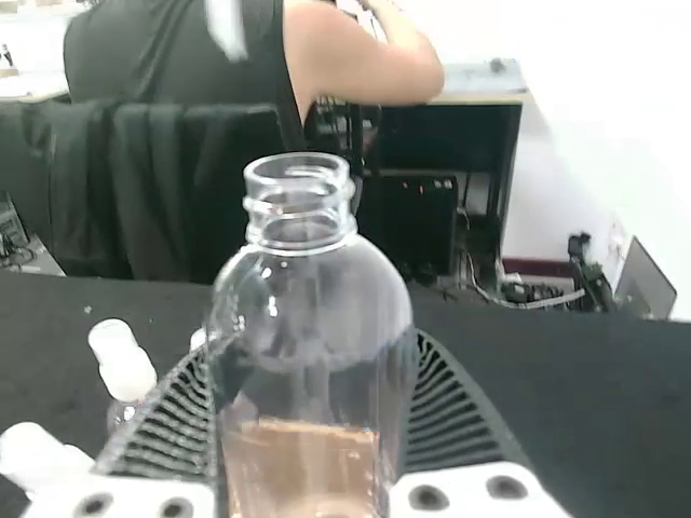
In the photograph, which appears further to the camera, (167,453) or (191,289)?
(191,289)

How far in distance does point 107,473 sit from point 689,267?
3.722 feet

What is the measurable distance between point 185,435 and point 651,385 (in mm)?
386

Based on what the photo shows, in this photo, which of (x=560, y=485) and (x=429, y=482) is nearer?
(x=429, y=482)

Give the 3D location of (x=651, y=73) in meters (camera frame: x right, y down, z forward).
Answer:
(0.741, -0.427, 1.163)

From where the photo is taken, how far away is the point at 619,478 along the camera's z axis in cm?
31.0

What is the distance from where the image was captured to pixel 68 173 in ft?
1.929

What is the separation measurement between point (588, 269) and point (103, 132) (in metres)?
1.345

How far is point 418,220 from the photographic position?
167.3 cm

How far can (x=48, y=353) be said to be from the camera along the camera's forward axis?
425mm

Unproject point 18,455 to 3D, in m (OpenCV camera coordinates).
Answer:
(-0.115, 0.073, 0.176)

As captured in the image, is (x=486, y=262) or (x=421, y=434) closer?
(x=421, y=434)

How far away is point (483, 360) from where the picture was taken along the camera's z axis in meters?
0.398

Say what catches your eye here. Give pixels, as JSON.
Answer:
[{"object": "clear bottle", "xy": [308, 324]}]

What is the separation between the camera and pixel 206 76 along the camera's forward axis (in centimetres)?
62.1

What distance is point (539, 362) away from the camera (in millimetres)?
394

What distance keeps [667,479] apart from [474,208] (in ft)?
5.087

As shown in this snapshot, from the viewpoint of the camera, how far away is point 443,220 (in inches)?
65.28
